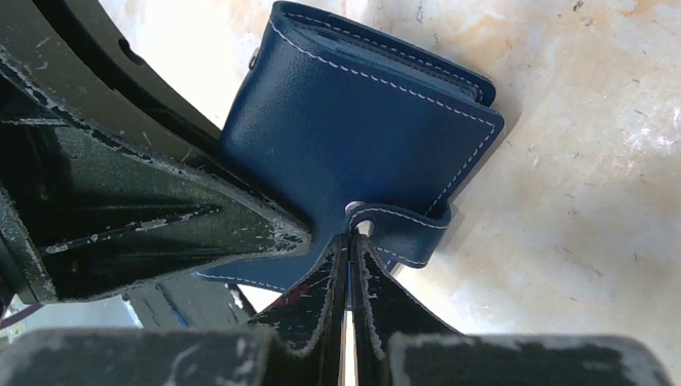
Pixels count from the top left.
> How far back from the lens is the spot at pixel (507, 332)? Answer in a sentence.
From the viewpoint of this photo, the spot at pixel (507, 332) is 14.6 cm away.
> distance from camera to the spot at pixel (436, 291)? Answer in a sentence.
The range from the camera to the spot at pixel (436, 291) is 16.5 cm.
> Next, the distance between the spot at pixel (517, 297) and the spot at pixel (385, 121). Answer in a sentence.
From the spot at pixel (517, 297) to the spot at pixel (385, 121) it is 7.2 cm.
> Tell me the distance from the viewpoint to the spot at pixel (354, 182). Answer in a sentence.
The scene depth at the spot at pixel (354, 182) is 14.0 cm.
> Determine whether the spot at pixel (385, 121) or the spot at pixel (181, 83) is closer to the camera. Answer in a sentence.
Of the spot at pixel (181, 83) and the spot at pixel (385, 121), the one nearer the lens is the spot at pixel (385, 121).
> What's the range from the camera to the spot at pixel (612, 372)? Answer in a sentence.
The spot at pixel (612, 372) has a depth from the camera of 3.1 cm.
